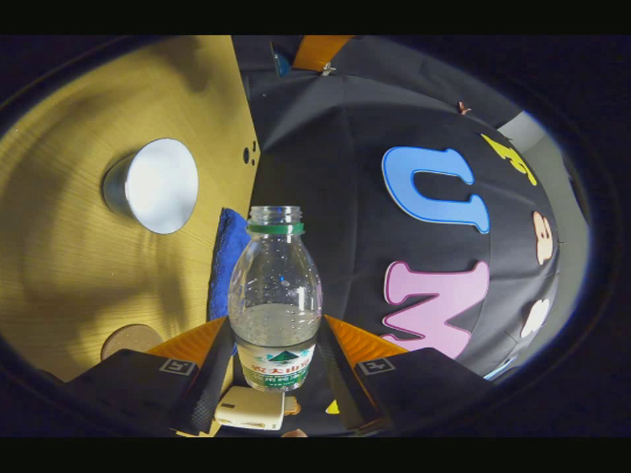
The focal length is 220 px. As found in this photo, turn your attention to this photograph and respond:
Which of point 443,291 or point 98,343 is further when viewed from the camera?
point 443,291

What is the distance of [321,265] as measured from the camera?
1.770 feet

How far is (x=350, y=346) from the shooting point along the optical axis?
4.00 inches

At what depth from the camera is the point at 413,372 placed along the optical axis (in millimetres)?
65

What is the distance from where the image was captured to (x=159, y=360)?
0.188 ft

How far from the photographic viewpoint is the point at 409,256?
19.85 inches

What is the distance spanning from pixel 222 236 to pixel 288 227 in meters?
0.227

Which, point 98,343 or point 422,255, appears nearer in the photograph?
point 98,343

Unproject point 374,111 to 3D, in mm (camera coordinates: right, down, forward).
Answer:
(239, -511, 642)

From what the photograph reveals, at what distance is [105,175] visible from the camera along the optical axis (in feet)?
0.290

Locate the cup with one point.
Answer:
[154,185]

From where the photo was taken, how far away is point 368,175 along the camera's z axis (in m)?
0.639

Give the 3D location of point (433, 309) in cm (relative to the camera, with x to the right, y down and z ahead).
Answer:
(29.3, 18.1, 43.6)

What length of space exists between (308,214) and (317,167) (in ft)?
0.601

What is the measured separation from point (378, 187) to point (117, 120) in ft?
2.029

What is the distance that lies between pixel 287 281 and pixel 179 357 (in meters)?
0.073

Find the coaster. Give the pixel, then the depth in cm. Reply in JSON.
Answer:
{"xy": [130, 340], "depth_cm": 10.6}

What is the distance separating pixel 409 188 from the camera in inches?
22.78

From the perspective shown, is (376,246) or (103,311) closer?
(103,311)

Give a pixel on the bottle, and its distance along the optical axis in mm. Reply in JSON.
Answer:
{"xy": [276, 295], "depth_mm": 111}
